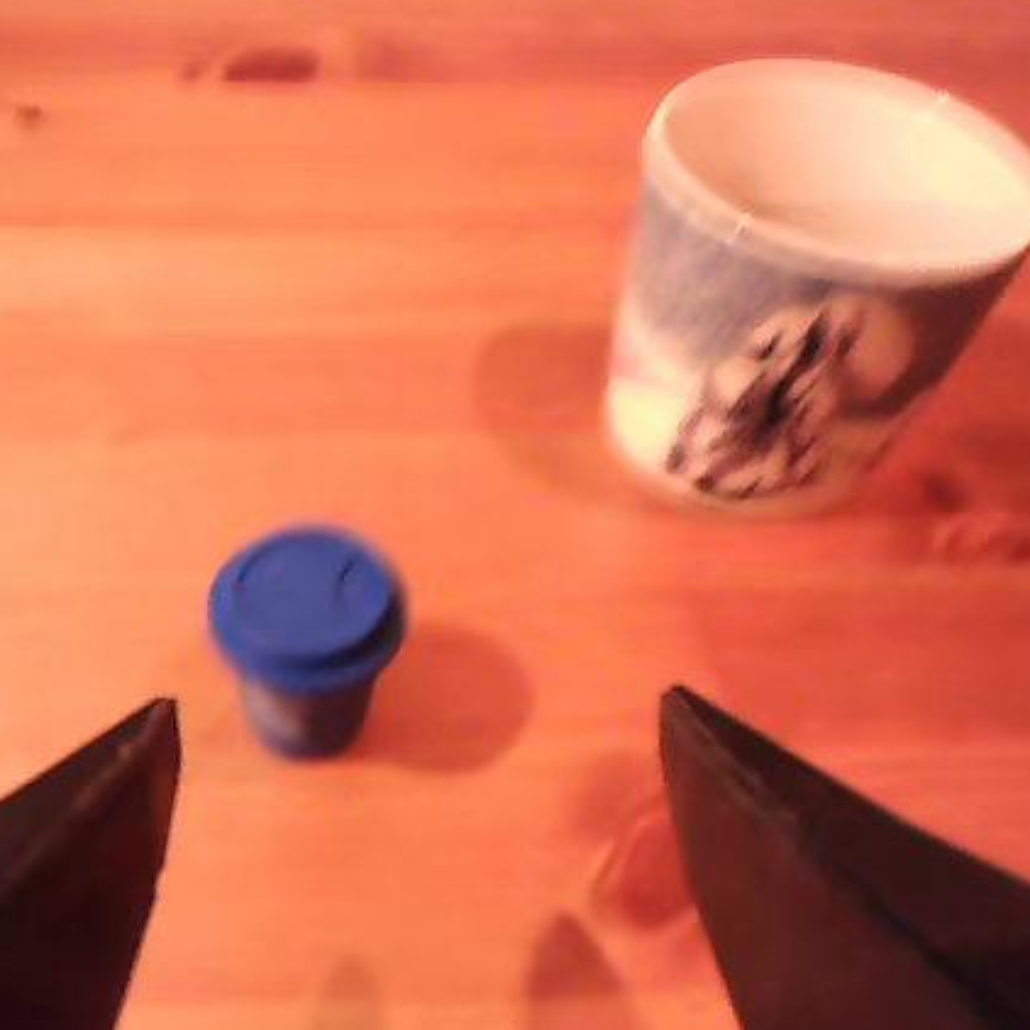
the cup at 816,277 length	4.2 inches
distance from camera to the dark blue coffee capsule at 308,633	6.9 inches
